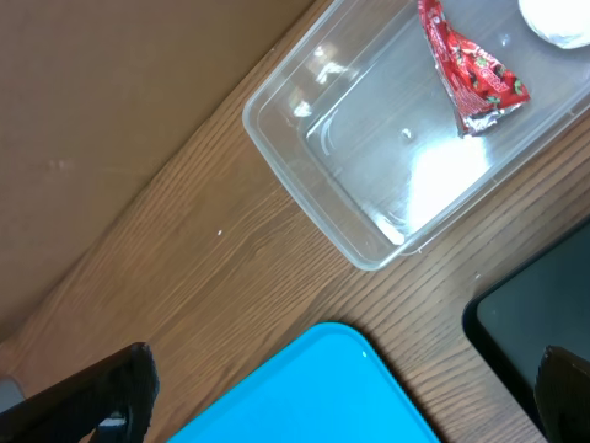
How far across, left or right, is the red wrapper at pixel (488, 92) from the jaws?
Right 124 mm
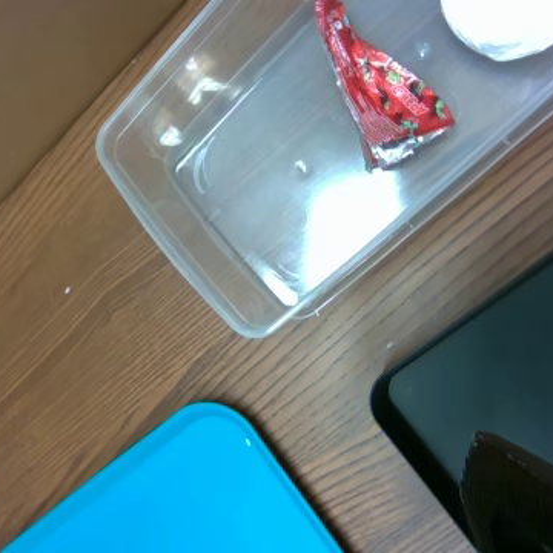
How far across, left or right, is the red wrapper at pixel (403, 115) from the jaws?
Right 124 mm
